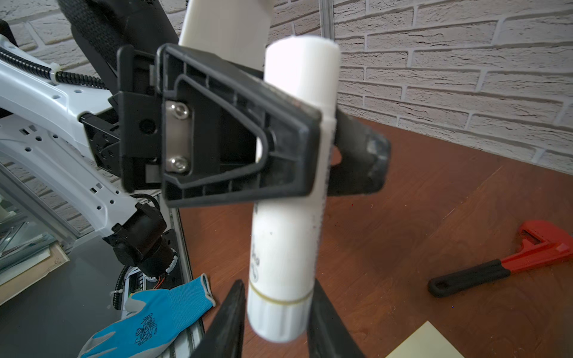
required vertical end effector shift to the white glue stick, wrist frame = 89mm up.
the white glue stick camera range = 51mm.
the white glue stick left-right offset from the fingertips = 8mm to the right.
